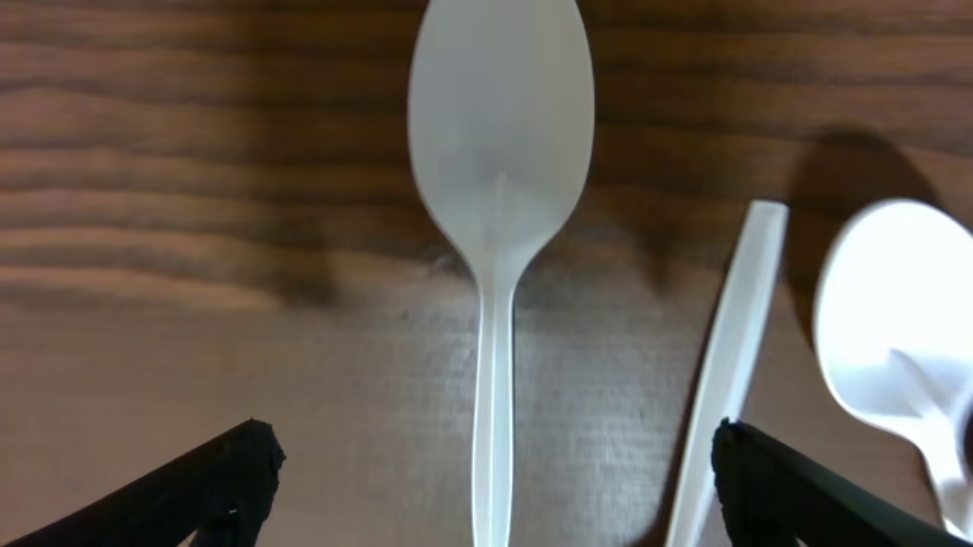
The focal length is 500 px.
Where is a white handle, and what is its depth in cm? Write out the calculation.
Location: (494, 369)
Opposite edges: (475, 416), (513, 416)
Apparent size = 513 - 475 = 38 px
True size ~ 1.0 cm
Depth = focal length * true size / apparent size = 500 * 1.0 / 38 = 13.2 cm
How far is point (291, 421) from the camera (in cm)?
13.8
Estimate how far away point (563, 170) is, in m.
0.110
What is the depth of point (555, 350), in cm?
12.6
